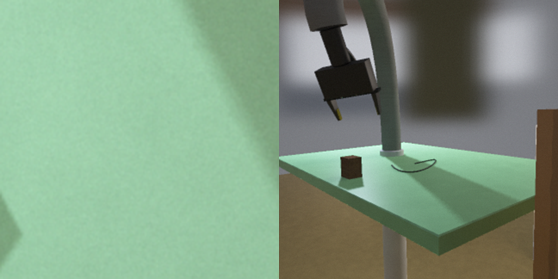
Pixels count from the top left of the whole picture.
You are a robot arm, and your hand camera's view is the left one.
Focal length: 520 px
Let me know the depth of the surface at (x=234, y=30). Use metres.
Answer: The surface at (x=234, y=30) sits about 0.267m away.
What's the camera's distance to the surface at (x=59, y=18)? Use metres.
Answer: About 0.238m from the camera.
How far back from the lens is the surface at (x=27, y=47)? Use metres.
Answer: Its depth is about 0.233m.
